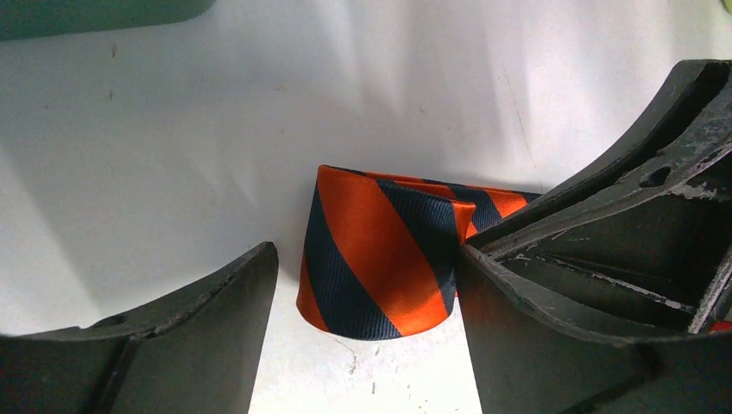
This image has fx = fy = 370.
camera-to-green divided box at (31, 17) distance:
9.7 cm
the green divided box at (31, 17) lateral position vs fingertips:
left 8.6 cm
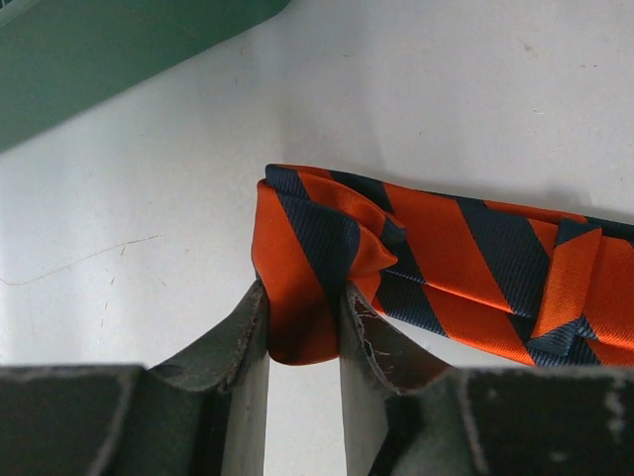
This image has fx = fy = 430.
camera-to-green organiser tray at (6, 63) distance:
18.3 cm
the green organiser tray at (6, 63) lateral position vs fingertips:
left 13.1 cm
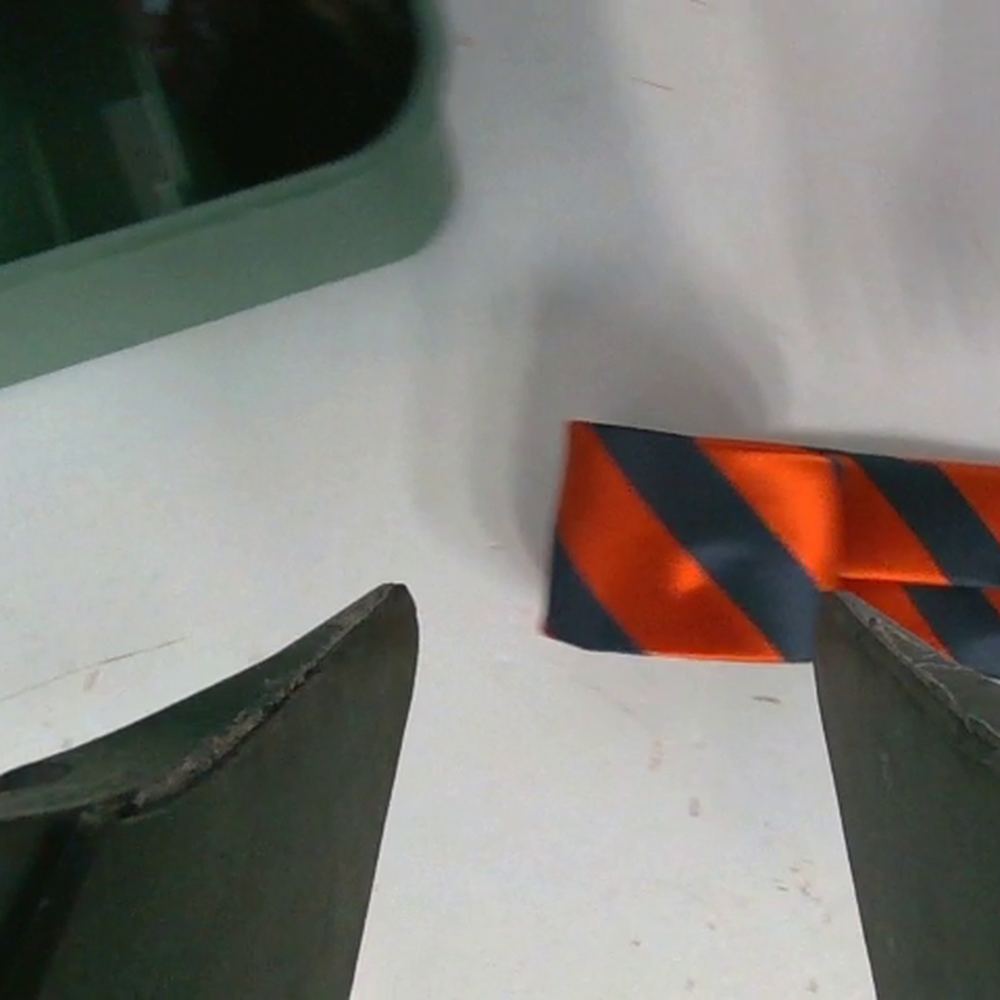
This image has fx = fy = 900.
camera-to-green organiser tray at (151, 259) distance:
18.7 cm
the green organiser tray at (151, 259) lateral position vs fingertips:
left 9.6 cm
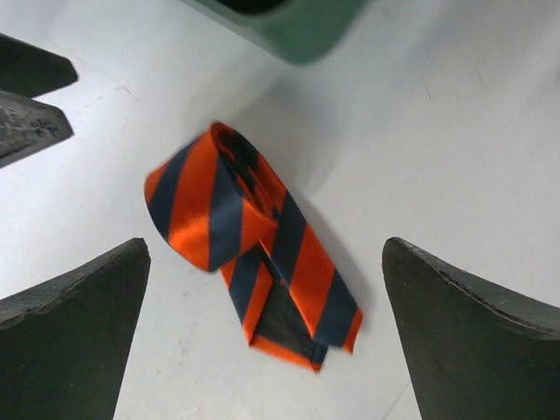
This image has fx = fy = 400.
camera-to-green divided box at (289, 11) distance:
18.7 cm
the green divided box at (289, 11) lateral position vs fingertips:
right 1.2 cm
